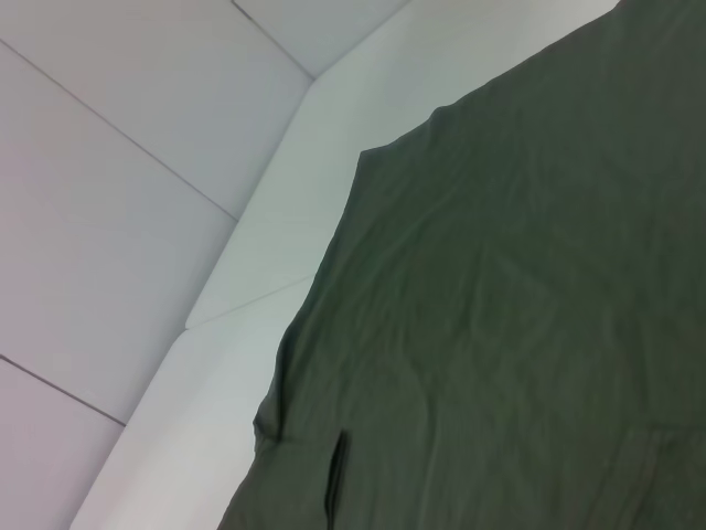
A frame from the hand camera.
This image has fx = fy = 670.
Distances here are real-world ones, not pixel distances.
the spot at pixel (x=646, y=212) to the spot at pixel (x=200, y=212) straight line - 82 centimetres
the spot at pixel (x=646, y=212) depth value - 40 centimetres
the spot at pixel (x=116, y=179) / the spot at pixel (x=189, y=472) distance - 51 centimetres
